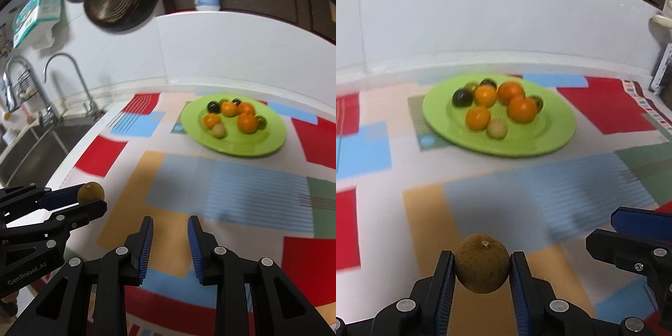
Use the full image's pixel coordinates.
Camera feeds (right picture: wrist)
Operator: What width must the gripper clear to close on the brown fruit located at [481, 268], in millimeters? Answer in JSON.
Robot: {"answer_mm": 25}
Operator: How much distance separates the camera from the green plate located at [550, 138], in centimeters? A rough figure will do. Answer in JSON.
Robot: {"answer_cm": 31}
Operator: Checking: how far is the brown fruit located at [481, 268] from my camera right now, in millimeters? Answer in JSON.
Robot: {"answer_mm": 105}
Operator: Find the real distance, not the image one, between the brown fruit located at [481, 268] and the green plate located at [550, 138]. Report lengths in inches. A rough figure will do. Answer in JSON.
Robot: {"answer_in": 10}
